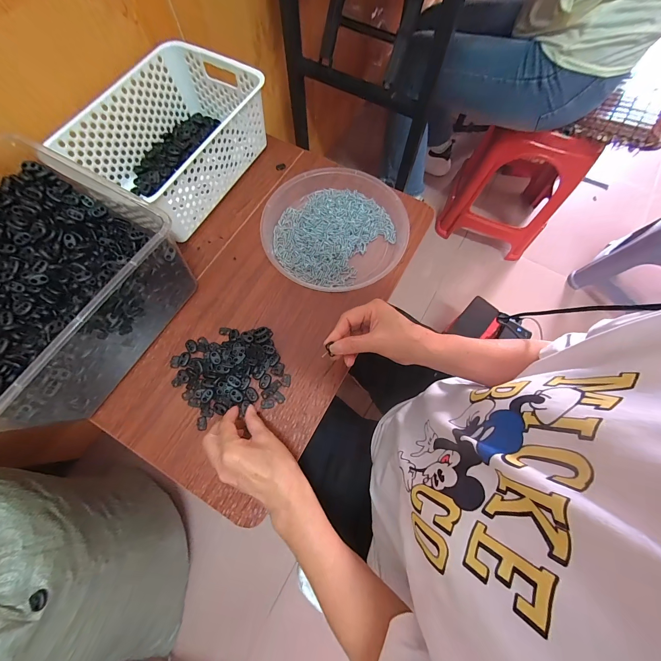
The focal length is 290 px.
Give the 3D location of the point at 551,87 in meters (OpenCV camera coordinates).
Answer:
(0.485, -0.534, 0.637)

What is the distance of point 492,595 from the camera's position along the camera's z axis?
0.184 meters

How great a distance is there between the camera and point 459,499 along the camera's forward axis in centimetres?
24.1

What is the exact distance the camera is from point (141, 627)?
0.606m

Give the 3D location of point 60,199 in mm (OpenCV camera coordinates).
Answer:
(-376, -183, 404)

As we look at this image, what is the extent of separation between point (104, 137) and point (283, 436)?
1.847 feet

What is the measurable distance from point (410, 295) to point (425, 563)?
1.008 metres

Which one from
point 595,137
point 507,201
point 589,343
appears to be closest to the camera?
point 589,343

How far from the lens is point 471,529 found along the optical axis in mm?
216

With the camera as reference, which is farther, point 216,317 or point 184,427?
point 216,317

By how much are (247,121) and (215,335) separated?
14.33 inches

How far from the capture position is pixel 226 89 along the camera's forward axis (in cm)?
52.8

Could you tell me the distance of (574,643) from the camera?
0.469 feet

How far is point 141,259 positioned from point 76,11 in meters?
0.434

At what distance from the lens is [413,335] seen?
341 millimetres

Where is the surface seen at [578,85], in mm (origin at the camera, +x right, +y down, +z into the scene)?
(530, -525, 620)

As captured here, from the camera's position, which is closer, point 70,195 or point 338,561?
point 338,561

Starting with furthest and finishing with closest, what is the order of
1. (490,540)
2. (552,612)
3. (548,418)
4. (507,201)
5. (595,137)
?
1. (507,201)
2. (595,137)
3. (548,418)
4. (490,540)
5. (552,612)

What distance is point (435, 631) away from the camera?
20.6 cm

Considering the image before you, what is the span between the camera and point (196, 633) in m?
0.723

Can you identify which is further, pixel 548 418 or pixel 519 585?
pixel 548 418

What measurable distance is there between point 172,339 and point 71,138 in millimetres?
342

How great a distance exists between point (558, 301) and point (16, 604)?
5.001 feet
